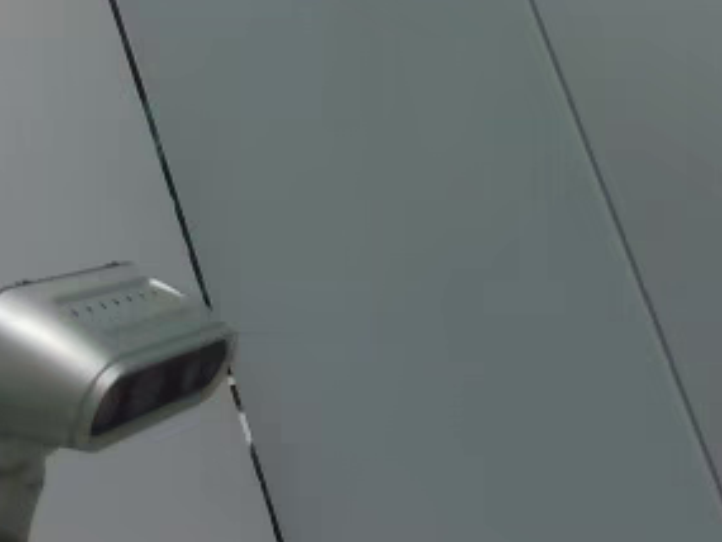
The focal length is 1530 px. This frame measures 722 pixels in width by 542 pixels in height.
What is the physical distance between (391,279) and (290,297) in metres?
0.112

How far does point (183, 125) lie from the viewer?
1.048 meters

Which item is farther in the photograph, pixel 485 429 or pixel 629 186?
pixel 485 429

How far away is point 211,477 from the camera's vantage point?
1.021m

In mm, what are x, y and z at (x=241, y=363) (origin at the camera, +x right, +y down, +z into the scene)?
(-78, 61, 1035)

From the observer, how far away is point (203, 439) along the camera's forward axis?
102.6 cm

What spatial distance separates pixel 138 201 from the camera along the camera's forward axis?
1.060m

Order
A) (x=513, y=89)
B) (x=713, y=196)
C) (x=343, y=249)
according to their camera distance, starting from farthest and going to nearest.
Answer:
(x=343, y=249) > (x=513, y=89) > (x=713, y=196)

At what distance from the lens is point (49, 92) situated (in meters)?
1.055

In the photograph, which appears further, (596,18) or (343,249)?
(343,249)

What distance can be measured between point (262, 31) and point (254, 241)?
138 mm

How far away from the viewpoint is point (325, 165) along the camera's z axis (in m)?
0.918

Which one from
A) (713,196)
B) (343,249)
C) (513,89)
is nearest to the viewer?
(713,196)

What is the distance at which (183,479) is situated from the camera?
101.1 centimetres

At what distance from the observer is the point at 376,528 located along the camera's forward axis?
3.062ft

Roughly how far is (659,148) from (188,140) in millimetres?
439

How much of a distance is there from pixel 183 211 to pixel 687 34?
487 mm

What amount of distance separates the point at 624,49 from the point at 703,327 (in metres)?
0.133

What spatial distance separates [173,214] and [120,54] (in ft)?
0.400

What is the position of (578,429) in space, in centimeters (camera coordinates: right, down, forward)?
(10.9, 8.0, 76.9)

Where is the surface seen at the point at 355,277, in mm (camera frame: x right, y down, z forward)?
(-3, 4, 909)

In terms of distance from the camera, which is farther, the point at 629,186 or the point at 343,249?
the point at 343,249

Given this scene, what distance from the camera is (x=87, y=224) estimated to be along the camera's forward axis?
1.037 metres
